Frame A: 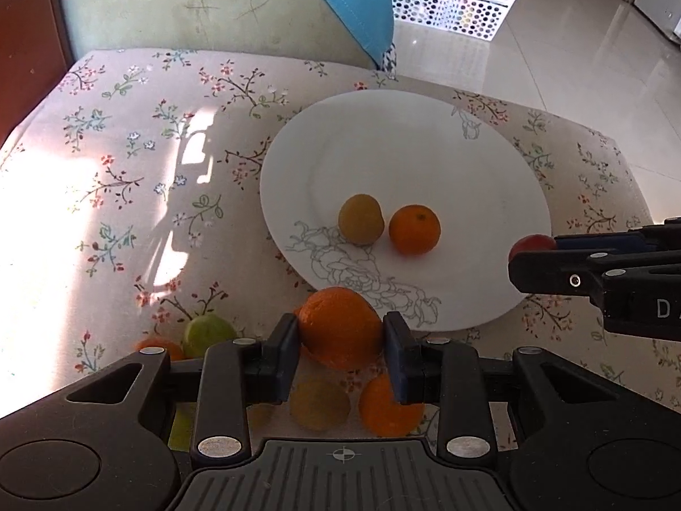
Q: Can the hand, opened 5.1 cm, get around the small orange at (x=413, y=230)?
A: Yes
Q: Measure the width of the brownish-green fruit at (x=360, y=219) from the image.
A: 2.7 cm
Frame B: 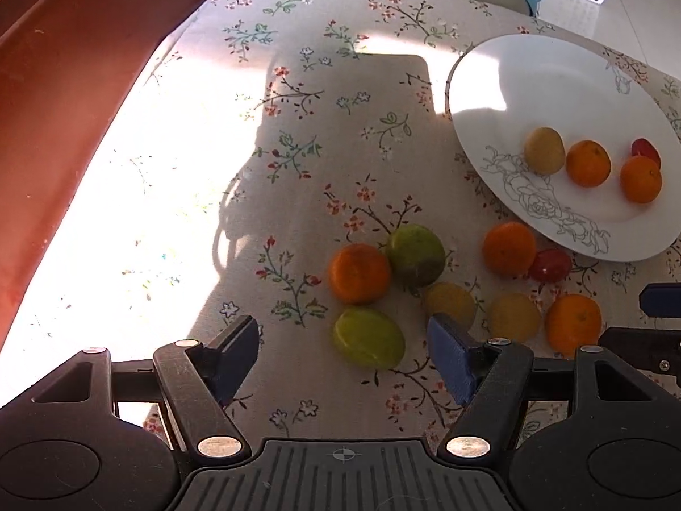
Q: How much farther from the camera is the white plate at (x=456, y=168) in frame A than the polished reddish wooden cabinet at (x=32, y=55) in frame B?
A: 13.5 cm
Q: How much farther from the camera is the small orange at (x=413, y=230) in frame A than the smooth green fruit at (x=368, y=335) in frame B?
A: 5.8 cm
